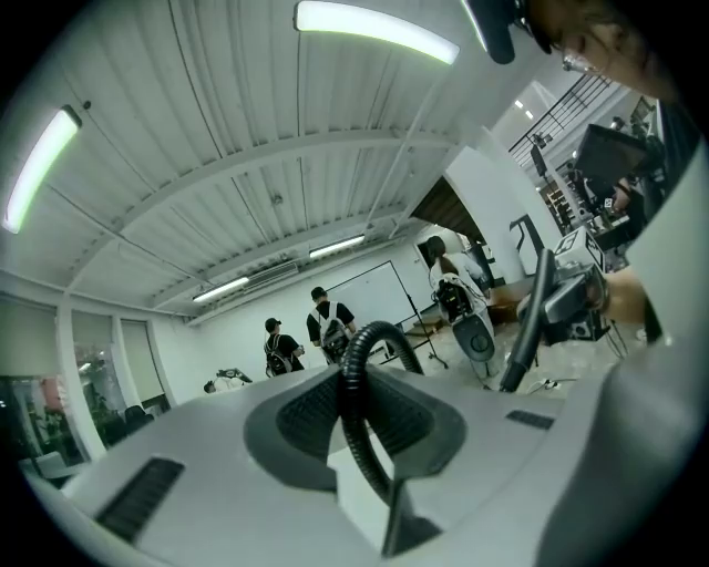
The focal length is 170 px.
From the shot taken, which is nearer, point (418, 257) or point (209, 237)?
point (209, 237)

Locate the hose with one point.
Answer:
[357,400]

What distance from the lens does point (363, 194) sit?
2.626 metres

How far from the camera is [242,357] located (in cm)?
346.6

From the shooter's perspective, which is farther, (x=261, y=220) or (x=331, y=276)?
(x=331, y=276)

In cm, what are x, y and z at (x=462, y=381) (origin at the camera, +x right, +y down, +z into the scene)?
(127.0, 114.2, 157.2)

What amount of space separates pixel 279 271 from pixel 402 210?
2982 millimetres

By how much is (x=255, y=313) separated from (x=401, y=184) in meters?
4.308

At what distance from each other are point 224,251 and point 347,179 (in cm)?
223.2

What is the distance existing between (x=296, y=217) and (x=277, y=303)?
2341 millimetres

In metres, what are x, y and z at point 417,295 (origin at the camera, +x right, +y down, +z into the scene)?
(1.846, 0.341, 4.629)

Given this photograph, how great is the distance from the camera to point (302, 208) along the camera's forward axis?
91.91 inches

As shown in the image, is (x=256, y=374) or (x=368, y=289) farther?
(x=256, y=374)

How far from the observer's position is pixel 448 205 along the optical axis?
3.408m

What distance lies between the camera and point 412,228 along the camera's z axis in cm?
452.4

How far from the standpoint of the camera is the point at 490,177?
72.52 inches

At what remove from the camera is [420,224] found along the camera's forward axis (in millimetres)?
4542

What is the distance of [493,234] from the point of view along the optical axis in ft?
7.028
